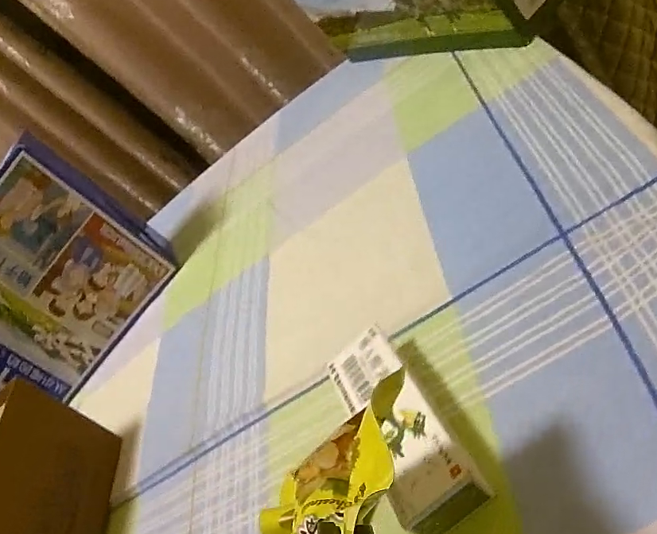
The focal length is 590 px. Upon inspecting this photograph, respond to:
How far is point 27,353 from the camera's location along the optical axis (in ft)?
1.968

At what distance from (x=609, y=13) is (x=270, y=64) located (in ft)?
3.668

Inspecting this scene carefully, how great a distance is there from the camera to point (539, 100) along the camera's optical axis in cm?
41.6

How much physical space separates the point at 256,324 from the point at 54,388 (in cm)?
31.5

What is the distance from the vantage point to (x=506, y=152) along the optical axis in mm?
404

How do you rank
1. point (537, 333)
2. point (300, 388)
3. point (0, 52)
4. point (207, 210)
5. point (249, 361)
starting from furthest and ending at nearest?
point (0, 52) > point (207, 210) > point (249, 361) > point (300, 388) > point (537, 333)

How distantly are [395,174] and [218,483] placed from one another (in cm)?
27.3

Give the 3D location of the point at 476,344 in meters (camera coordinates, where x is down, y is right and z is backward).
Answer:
(0.041, 0.080, -0.315)

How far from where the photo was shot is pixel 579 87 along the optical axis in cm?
39.7

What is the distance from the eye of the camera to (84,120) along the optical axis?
1597 millimetres

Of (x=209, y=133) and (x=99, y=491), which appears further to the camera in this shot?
(x=209, y=133)

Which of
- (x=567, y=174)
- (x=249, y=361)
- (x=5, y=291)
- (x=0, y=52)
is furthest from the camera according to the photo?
(x=0, y=52)

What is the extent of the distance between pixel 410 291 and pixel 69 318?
406 mm

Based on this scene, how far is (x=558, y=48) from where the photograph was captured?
2.125ft

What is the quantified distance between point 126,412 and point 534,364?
396 millimetres

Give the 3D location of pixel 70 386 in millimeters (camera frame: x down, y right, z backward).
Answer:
(127, -300, -637)

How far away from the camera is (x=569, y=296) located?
293 mm

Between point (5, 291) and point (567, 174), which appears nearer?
point (567, 174)

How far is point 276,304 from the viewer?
1.544 feet

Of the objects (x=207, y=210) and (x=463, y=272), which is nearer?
(x=463, y=272)

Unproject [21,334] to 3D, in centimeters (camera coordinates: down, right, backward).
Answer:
(5.9, -33.5, -59.0)

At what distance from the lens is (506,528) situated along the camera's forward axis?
0.767 feet

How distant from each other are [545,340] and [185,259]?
17.81 inches
